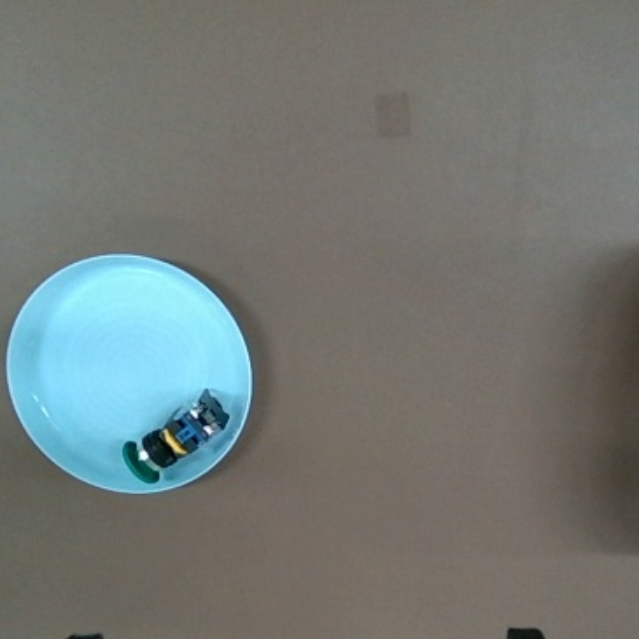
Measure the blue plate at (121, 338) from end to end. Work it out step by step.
Real span ≈ 18.4 cm
Edge pixels: (41, 285), (217, 461)
Span in pixels = √((217 - 41)² + (461 - 285)²) = 249 px
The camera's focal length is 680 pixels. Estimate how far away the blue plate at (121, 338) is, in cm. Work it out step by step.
Depth = focal length · real span / span in pixels = 680 · 18.4 / 249 = 50.2 cm
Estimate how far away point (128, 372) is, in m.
0.529
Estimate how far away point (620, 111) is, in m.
0.485
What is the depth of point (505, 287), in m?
0.516
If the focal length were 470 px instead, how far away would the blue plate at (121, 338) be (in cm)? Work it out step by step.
Depth = focal length · real span / span in pixels = 470 · 18.4 / 249 = 34.7 cm
